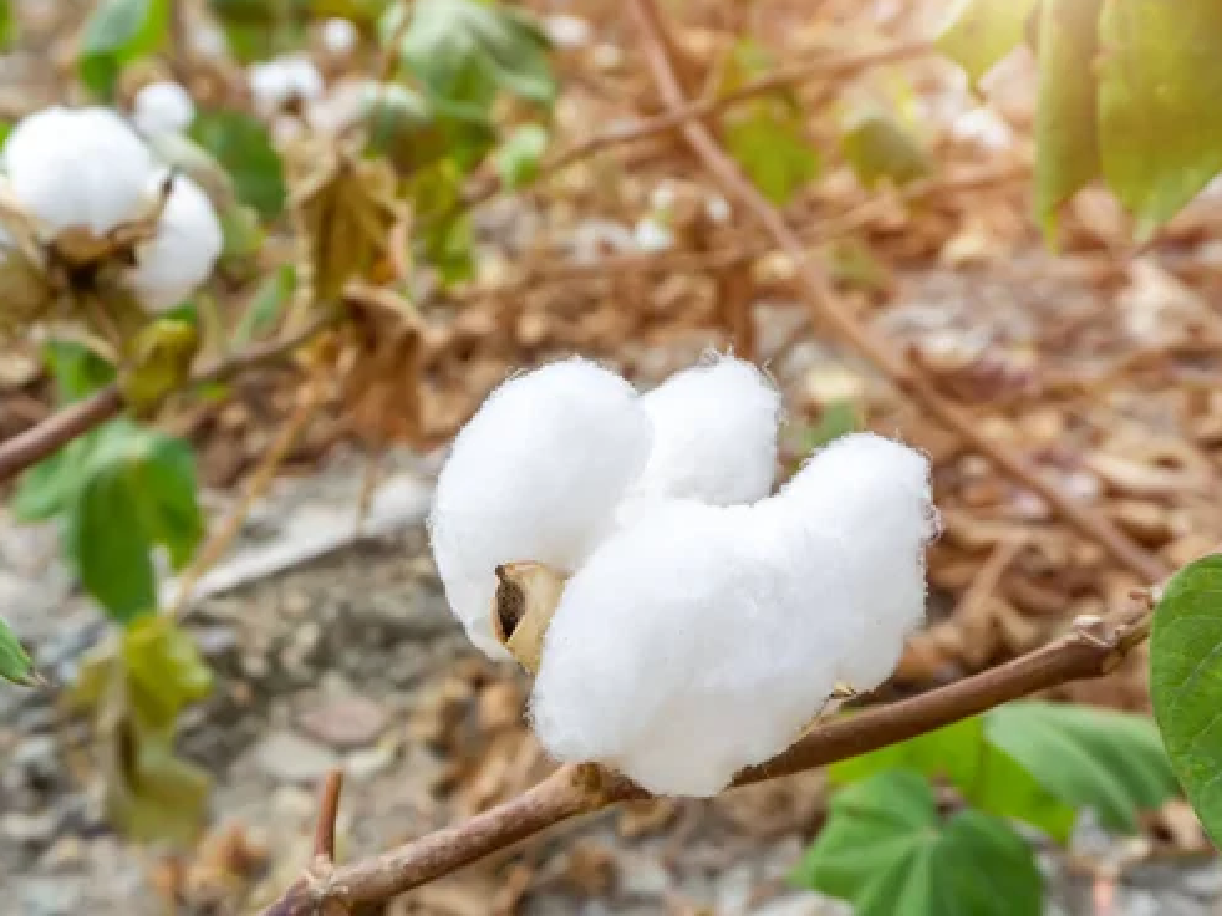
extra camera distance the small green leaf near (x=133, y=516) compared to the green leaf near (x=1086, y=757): 11.0cm
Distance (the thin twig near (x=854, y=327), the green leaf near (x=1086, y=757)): 17.1cm
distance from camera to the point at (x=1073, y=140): 30.8cm
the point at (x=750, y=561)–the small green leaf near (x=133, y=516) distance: 29.5cm
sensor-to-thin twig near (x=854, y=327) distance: 53.3cm
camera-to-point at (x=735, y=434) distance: 24.6cm
